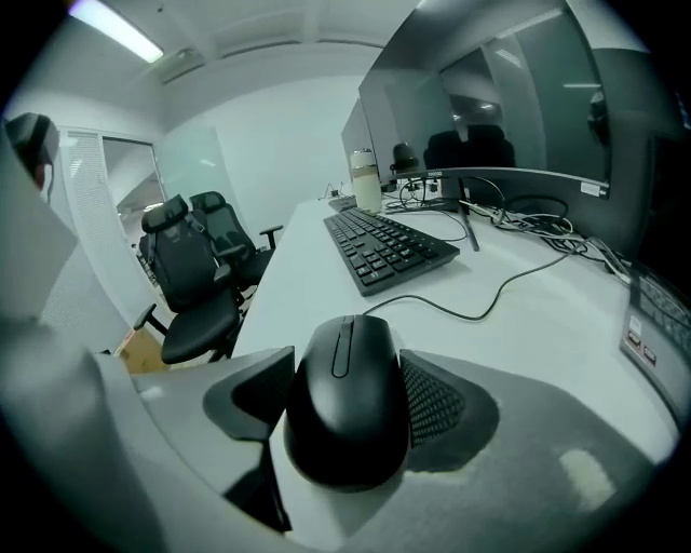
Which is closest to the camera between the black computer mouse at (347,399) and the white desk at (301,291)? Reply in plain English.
That's the black computer mouse.
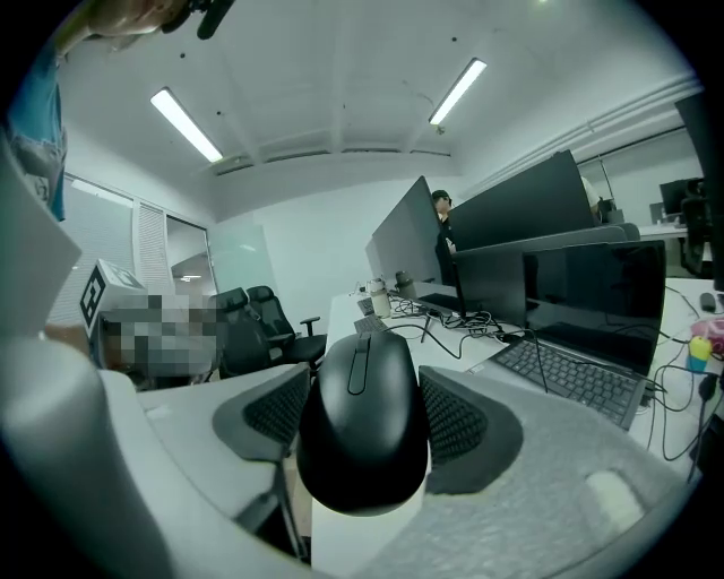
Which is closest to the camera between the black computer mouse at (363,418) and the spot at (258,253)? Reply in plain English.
That's the black computer mouse at (363,418).
